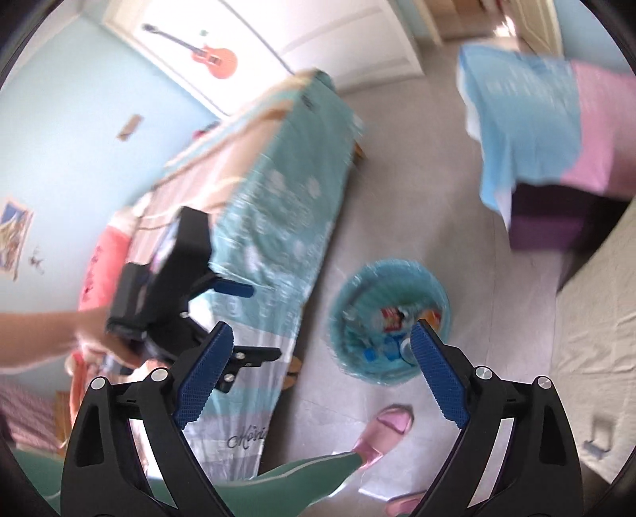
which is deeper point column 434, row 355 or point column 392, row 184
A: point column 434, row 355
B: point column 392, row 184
B

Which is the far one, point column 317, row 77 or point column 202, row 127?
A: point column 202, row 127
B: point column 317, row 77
A

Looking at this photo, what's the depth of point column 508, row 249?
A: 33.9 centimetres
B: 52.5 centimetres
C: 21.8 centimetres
B

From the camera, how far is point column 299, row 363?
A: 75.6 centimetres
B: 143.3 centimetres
A

